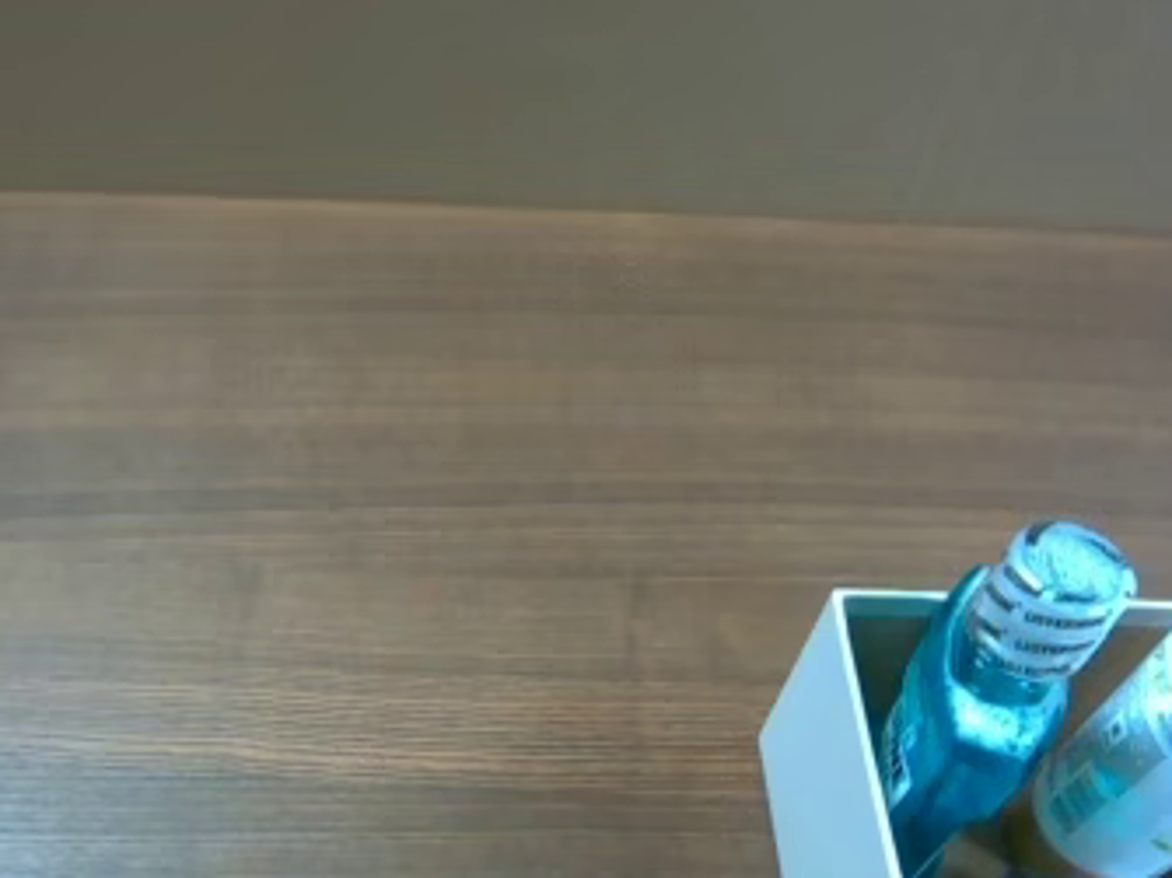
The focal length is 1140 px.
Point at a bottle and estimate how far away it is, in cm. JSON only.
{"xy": [1019, 627], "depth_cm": 29.6}
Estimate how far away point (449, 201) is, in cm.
67.9
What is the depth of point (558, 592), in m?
0.50
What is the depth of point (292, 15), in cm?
59.3
